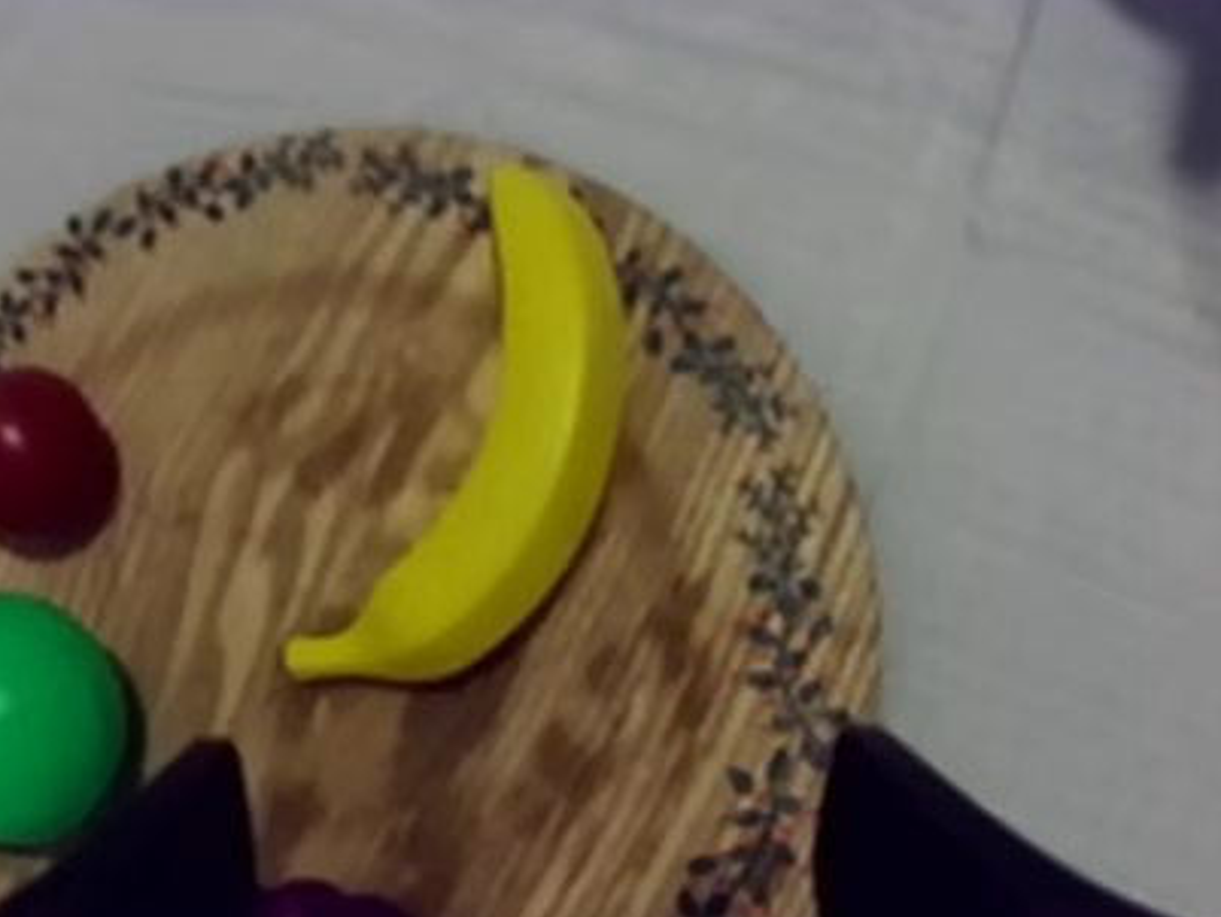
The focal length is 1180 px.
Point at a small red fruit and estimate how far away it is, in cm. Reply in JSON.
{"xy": [28, 453], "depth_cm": 32.0}
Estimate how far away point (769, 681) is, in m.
0.314
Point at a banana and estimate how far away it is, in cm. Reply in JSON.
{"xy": [557, 411], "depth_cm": 31.0}
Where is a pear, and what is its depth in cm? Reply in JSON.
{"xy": [1, 718], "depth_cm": 28.5}
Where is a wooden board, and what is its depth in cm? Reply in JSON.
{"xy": [715, 365], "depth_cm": 34.2}
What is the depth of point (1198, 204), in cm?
32.9
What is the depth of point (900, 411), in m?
0.329
